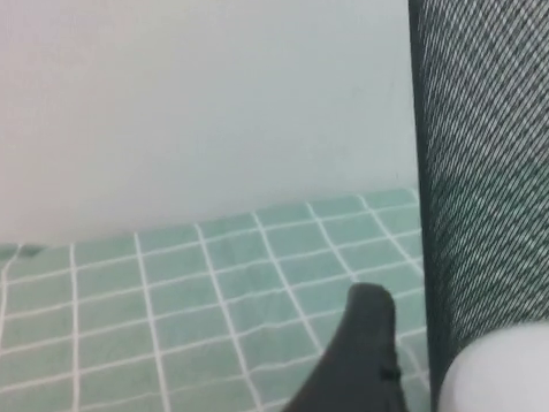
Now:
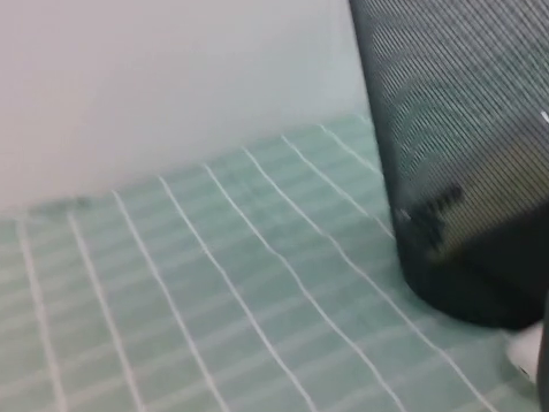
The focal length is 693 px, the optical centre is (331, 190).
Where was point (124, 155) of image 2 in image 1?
[97, 198]
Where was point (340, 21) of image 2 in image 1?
[401, 65]
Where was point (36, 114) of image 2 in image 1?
out of view
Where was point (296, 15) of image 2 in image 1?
[345, 49]
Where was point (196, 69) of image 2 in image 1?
[204, 101]
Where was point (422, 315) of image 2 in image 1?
out of view
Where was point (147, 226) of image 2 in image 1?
[95, 301]
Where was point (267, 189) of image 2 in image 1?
[267, 273]
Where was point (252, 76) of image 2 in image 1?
[277, 119]
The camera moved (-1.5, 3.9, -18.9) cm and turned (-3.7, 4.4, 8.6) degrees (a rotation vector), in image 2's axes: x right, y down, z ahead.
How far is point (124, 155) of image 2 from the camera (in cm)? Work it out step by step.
In image 1: (97, 198)
Lens distortion: small
Without the rotation = (97, 198) rotated by (3.7, -4.4, -8.6) degrees = (37, 193)
Parallax in x = 37 - 124 = -87 px
Pixels from centre = 37 - 331 = -294 px
Depth = (focal length * move right - pixels from centre * move ahead) / parallax = (693 * (-1.5) - (-294) * (-18.9)) / (-87) = (-1039.5 - 5556.6) / (-87) = -6596.1 / (-87) = 75.8 cm
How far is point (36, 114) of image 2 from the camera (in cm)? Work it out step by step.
In image 1: out of view, so can't triangulate
Estimated depth: about 69.3 cm
